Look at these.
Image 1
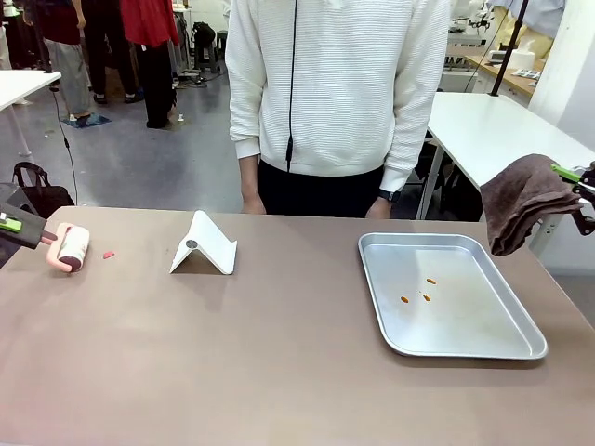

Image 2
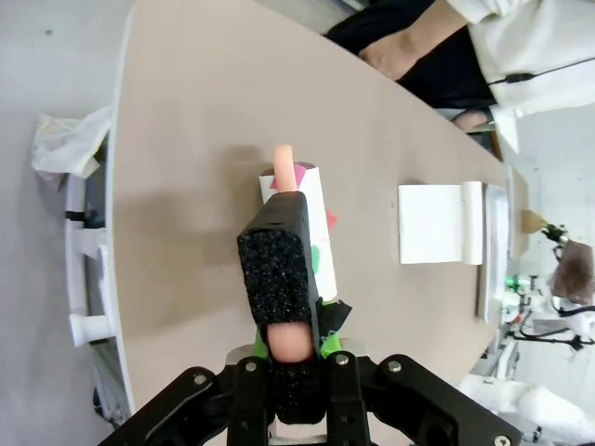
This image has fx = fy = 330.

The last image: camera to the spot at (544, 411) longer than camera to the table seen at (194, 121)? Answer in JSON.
{"answer": true}

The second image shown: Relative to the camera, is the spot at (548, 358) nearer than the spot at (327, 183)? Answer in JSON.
{"answer": false}

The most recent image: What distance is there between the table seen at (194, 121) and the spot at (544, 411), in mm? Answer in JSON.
{"answer_mm": 1146}

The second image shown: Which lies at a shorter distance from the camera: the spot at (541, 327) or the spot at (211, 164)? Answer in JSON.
{"answer": "spot at (211, 164)"}

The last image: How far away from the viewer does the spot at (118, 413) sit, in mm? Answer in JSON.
{"answer_mm": 805}

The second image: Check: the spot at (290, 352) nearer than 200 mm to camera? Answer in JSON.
{"answer": true}

